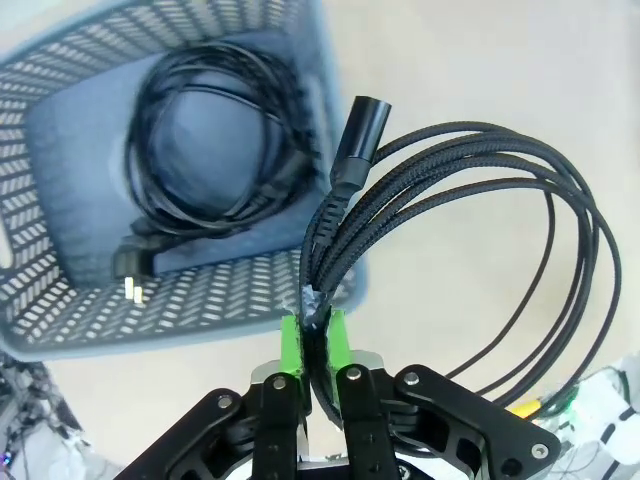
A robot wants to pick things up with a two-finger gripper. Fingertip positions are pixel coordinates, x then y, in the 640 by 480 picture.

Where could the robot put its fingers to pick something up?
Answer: [[481, 387], [531, 347]]

